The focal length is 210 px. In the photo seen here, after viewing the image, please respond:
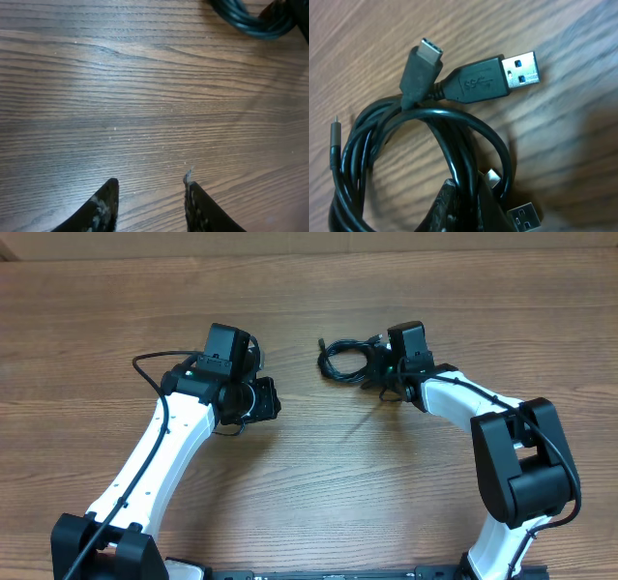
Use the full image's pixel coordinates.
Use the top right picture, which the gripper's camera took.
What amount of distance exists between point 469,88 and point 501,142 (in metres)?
0.029

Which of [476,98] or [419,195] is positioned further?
[419,195]

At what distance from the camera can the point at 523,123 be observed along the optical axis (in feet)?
0.334

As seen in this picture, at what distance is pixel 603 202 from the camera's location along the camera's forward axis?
0.275 feet

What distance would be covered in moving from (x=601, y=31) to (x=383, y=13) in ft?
0.481

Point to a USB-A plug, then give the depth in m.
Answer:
[509, 72], 0.092 m

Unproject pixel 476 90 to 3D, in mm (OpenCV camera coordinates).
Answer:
(6, -12, 97)

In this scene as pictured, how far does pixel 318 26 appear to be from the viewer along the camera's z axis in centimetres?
21.4

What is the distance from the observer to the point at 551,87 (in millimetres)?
94

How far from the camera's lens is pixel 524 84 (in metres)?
0.091

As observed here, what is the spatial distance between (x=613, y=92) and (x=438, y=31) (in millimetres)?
101

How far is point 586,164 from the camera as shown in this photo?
0.285 ft

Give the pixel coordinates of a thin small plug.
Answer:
(333, 133)

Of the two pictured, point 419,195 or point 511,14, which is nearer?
point 511,14

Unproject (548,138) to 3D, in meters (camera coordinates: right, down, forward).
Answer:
(0.040, 0.011, 0.095)

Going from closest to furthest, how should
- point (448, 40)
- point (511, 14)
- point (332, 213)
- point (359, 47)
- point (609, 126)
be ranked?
point (609, 126) → point (511, 14) → point (448, 40) → point (332, 213) → point (359, 47)

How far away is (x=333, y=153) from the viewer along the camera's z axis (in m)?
0.154

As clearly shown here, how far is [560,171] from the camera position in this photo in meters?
0.093

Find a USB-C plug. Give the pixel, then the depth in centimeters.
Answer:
(421, 64), 9.0 centimeters

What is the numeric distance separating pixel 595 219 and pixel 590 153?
1.10 inches
